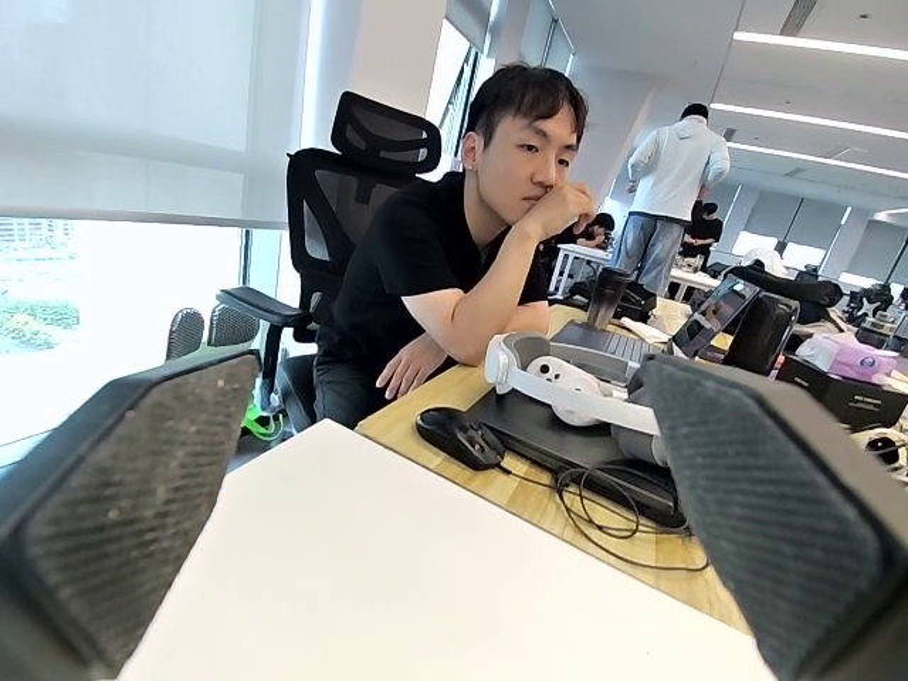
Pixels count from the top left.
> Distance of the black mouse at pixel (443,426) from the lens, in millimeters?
I'd say 472 mm.
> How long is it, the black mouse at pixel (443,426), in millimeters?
close to 104 mm
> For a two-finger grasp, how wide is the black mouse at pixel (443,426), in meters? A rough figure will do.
Roughly 0.04 m.
